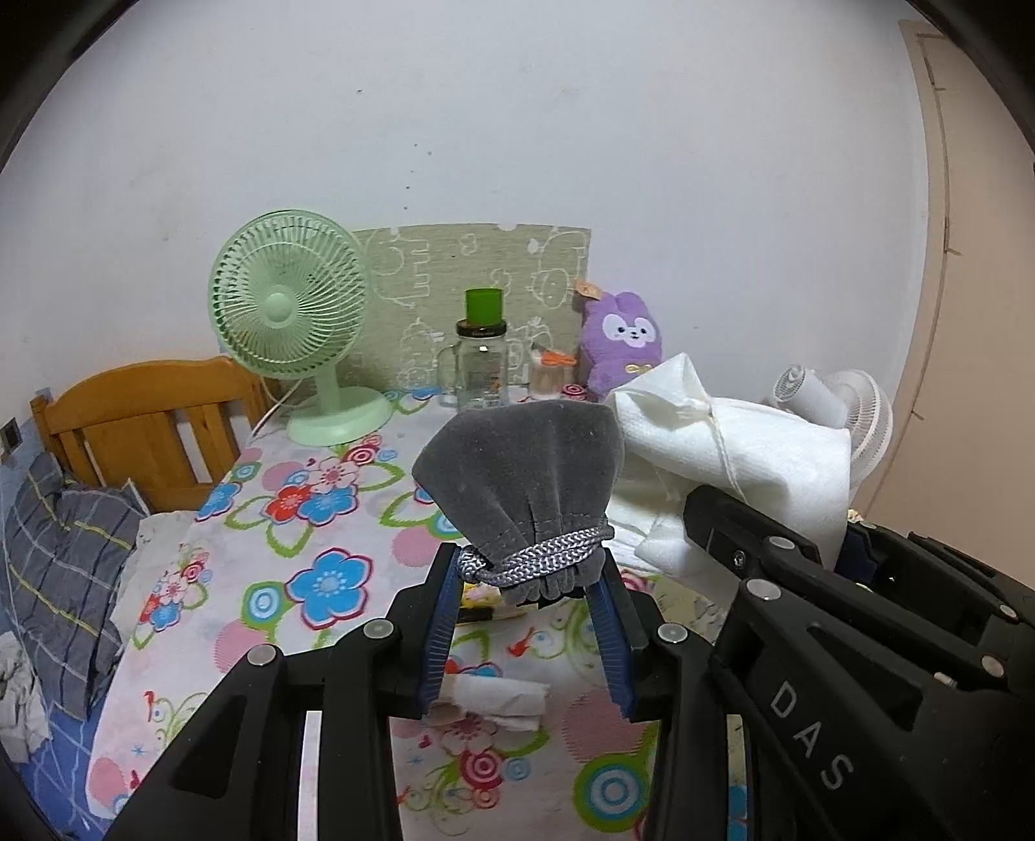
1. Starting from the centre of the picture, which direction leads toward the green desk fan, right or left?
left
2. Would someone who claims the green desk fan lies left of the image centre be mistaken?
no
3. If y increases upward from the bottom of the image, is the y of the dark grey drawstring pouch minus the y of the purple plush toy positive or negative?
negative
